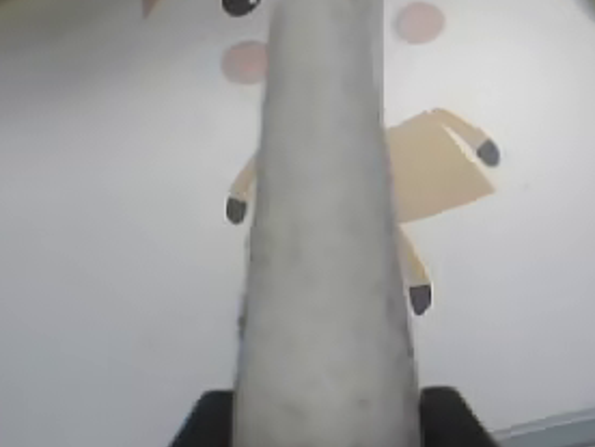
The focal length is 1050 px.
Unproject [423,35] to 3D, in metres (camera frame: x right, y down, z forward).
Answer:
(0.032, -0.047, 0.265)

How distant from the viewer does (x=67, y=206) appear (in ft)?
0.89

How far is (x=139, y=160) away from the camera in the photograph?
10.64 inches

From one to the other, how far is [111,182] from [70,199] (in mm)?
11

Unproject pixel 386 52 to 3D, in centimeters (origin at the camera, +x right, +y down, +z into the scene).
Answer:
(2.2, -4.3, 26.5)

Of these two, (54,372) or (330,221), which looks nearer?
(330,221)

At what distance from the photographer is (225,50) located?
0.27 meters

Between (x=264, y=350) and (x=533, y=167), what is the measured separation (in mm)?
172

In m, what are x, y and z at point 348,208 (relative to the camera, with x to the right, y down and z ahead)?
(0.005, -0.002, 0.110)

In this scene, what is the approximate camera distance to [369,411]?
0.318 ft

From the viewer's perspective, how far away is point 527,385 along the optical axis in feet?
0.84

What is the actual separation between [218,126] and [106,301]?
0.05 m

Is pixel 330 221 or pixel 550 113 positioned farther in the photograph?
pixel 550 113

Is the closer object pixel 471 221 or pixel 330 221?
pixel 330 221

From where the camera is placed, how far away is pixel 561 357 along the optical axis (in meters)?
0.26

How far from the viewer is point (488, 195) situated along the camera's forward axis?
0.26m

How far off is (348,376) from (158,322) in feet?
0.57

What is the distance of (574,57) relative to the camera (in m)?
0.26

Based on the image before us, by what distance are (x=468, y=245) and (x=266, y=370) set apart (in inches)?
6.55

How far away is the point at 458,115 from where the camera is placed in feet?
0.86
